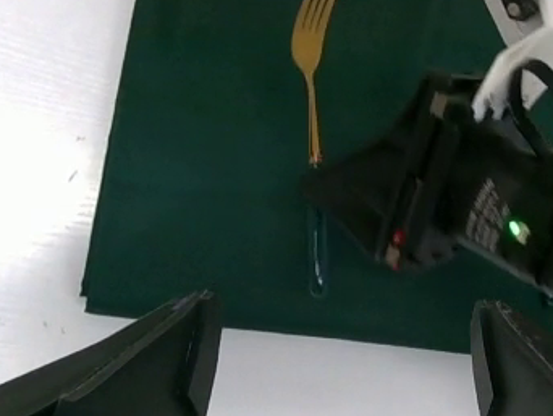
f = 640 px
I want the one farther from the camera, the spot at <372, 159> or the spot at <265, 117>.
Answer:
The spot at <265, 117>
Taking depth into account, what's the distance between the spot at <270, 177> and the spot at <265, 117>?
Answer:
Approx. 1.7 in
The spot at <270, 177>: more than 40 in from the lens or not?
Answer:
No
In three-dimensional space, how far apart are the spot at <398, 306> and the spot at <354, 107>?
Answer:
Approx. 6.4 in
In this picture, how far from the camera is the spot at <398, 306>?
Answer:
Approx. 19.8 in
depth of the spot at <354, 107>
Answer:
Approx. 19.8 in
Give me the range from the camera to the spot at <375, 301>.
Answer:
Approx. 19.5 in
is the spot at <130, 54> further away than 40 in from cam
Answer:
No
